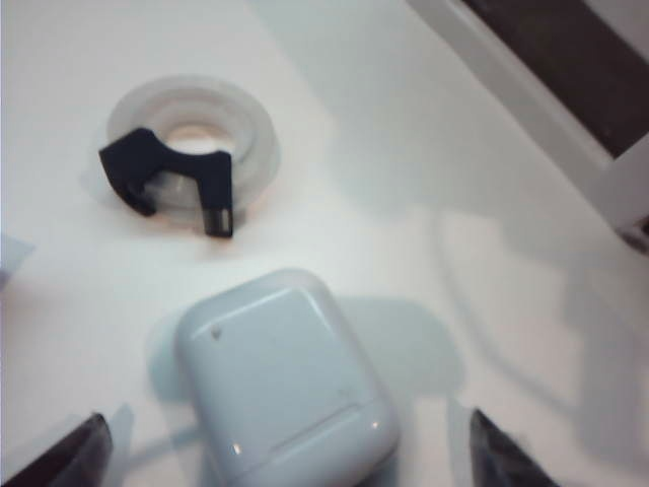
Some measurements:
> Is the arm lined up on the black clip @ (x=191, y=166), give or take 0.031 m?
No.
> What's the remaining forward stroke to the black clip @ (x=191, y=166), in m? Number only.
0.060
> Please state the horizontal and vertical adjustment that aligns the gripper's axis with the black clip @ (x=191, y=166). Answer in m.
left: 0.032 and up: 0.035
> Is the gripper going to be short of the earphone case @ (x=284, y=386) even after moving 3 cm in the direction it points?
No.
